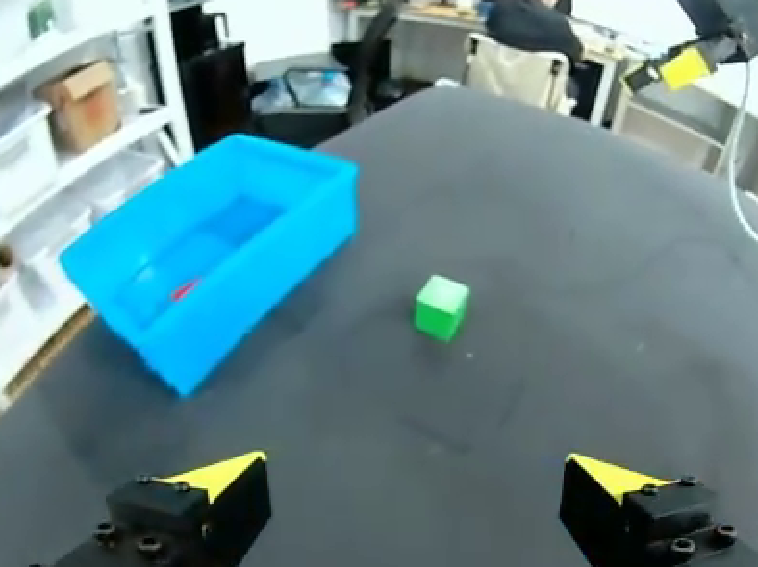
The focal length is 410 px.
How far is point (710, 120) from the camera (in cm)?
198.5
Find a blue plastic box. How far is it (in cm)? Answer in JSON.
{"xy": [181, 271], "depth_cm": 32.9}
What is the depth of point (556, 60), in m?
1.425
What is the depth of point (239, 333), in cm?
28.2
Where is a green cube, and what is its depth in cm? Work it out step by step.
Pixel: (443, 296)
Edge pixels: (427, 334), (453, 280)
Span in pixels = √((453 - 427)² + (334 - 280)²) = 60 px
Physical span ≈ 4.4 cm
Distance = focal length · physical span / span in pixels = 410 · 4.4 / 60 = 30.1 cm
